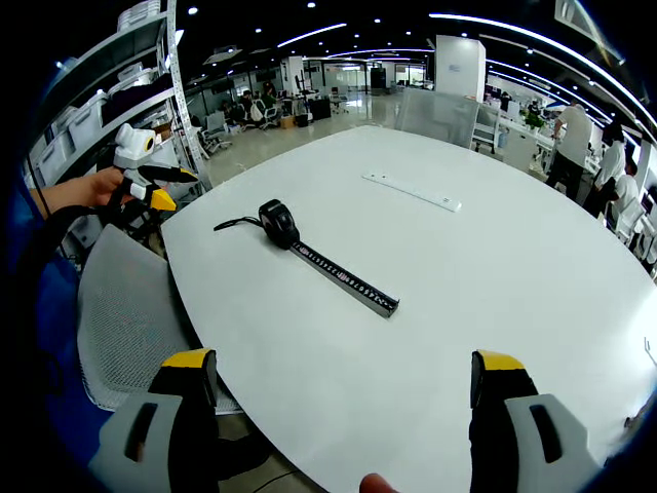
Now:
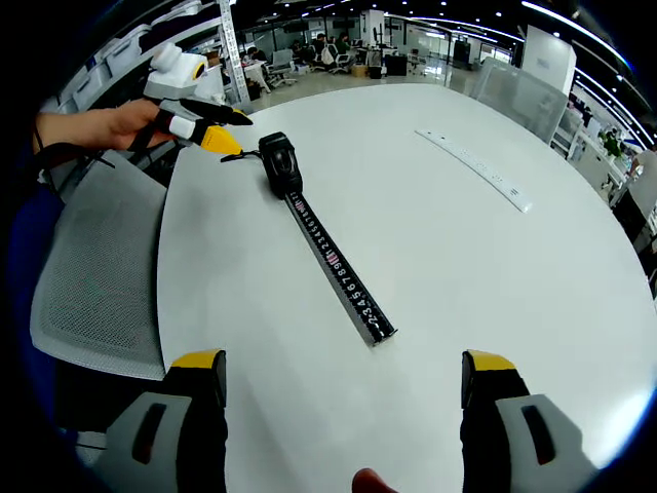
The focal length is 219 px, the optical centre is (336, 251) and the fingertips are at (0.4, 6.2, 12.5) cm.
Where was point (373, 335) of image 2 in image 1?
[387, 309]
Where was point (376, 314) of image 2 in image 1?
[383, 298]
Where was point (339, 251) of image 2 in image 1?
[344, 270]
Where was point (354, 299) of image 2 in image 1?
[366, 294]
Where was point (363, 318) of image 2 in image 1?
[377, 302]
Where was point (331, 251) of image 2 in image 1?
[339, 272]
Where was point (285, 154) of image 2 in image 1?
[287, 216]
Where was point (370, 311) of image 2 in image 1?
[378, 297]
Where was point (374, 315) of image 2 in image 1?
[382, 299]
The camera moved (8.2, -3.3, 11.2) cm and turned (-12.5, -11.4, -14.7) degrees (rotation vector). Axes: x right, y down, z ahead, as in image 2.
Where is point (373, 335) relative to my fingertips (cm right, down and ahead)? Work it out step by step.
Match in image 1: (387, 309)
Lens distortion: small
With the camera's turn undone = (387, 309) rotated by (12.5, 11.4, 14.7) degrees = (421, 279)
Shift in y = 279 - 335 = -56 px
Pixels from centre = 279 - 251 = 28 px
Depth = (focal length * move down - pixels from centre * move ahead) / shift = (219 * (-3.3) - 28 * 11.2) / (-56) = (-722.7 - 313.6) / (-56) = -1036.3 / (-56) = 18.5 cm
Right of the camera ≈ 3.3 cm
Down from the camera ≈ 7.7 cm
From the fingertips = (right, down, depth) - fingertips = (3.3, 7.7, 18.5) - (0.4, 6.2, 12.5) = (2.9, 1.5, 6.0) cm
If I closed now, would that point be between the fingertips? no
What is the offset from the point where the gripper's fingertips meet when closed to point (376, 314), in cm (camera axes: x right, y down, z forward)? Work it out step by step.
Match in image 1: (383, 298)
Lens distortion: small
With the camera's turn undone = (383, 298) rotated by (12.5, 11.4, 14.7) degrees = (421, 268)
Shift in y = 268 - 314 = -46 px
Pixels from centre = 268 - 251 = 17 px
Depth = (focal length * move down - pixels from centre * move ahead) / shift = (219 * (-3.3) - 17 * 11.2) / (-46) = (-722.7 - 190.4) / (-46) = -913.1 / (-46) = 19.9 cm
Right of the camera ≈ 3.7 cm
Down from the camera ≈ 6.0 cm
From the fingertips = (right, down, depth) - fingertips = (3.7, 6.0, 19.9) - (0.4, 6.2, 12.5) = (3.3, -0.2, 7.4) cm
If I closed now, would that point be between the fingertips? no
